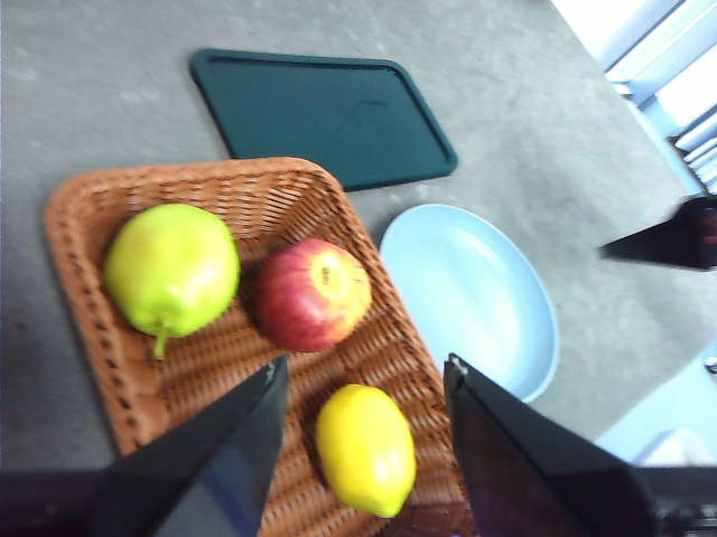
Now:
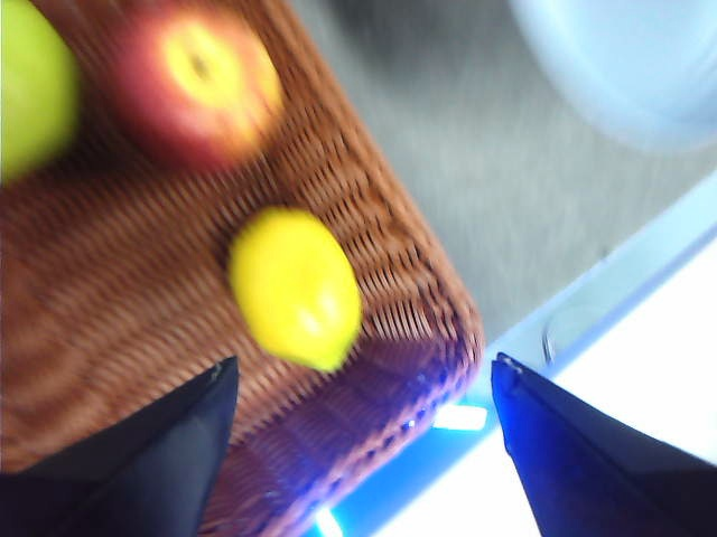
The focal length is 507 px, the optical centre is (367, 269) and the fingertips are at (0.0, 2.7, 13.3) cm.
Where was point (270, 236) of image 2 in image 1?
[357, 400]
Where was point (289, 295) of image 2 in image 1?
[370, 446]
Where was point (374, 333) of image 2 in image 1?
[413, 499]
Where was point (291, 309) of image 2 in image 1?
[370, 456]
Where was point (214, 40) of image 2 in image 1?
[339, 261]
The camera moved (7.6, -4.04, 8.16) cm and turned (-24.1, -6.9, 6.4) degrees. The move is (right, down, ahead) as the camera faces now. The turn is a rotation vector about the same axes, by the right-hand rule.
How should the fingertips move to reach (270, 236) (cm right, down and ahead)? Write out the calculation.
In image 1: (357, 400)
Lens distortion: small
Corrected for the turn = (357, 400) rotated by (24.1, 6.9, -6.4) degrees = (421, 180)
Shift in x = 421 - 270 = 151 px
Pixels from centre = 421 - 367 = 54 px
Depth = (focal length * move right - pixels from centre * move ahead) / shift = (507 * 7.6 - 54 * 8.16) / 151 = (3853.2 - 440.64) / 151 = 3412.56 / 151 = 22.6 cm
Right of the camera = (x - centre x) * depth / focal length = (270 - 367) * 22.6 / 507 = -4.3 cm
Down from the camera = (y - centre y) * depth / focal length = (236 - 269) * 22.6 / 507 = -1.5 cm
From the fingertips = (right, down, depth) - fingertips = (-4.3, -1.5, 22.6) - (0.0, 2.7, 13.3) = (-4.3, -4.2, 9.3) cm
Is that point where the fingertips would close? no
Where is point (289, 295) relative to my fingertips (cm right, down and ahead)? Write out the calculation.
In image 1: (370, 446)
Lens distortion: small
Corrected for the turn = (370, 446) rotated by (24.1, 6.9, -6.4) degrees = (438, 222)
Shift in x = 438 - 289 = 149 px
Pixels from centre = 438 - 367 = 71 px
Depth = (focal length * move right - pixels from centre * move ahead) / shift = (507 * 7.6 - 71 * 8.16) / 149 = (3853.2 - 579.36) / 149 = 3273.84 / 149 = 22.0 cm
Right of the camera = (x - centre x) * depth / focal length = (289 - 367) * 22.0 / 507 = -3.4 cm
Down from the camera = (y - centre y) * depth / focal length = (295 - 269) * 22.0 / 507 = 1.1 cm
From the fingertips = (right, down, depth) - fingertips = (-3.4, 1.1, 22.0) - (0.0, 2.7, 13.3) = (-3.4, -1.6, 8.7) cm
Is that point where the fingertips would close? no
